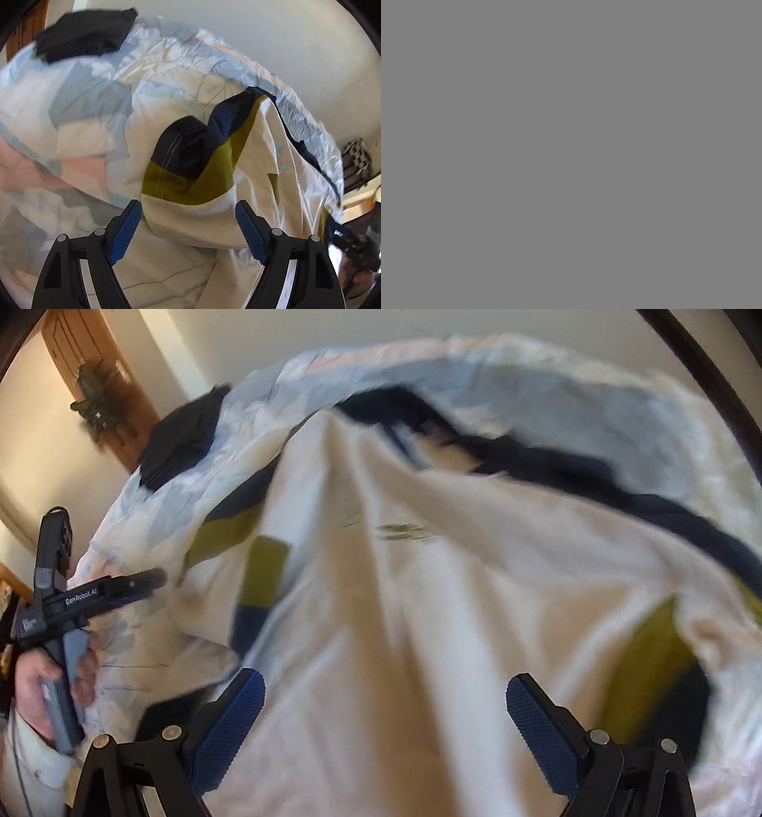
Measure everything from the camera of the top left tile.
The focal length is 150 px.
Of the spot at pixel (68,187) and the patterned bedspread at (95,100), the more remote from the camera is the patterned bedspread at (95,100).
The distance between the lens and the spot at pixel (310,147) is 40 cm.
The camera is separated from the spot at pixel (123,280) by 10 cm.
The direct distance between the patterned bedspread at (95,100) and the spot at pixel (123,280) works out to 23 cm.
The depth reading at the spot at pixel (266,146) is 20 cm.
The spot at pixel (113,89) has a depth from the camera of 19 cm.
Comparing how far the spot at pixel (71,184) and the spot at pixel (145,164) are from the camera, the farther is the spot at pixel (145,164).
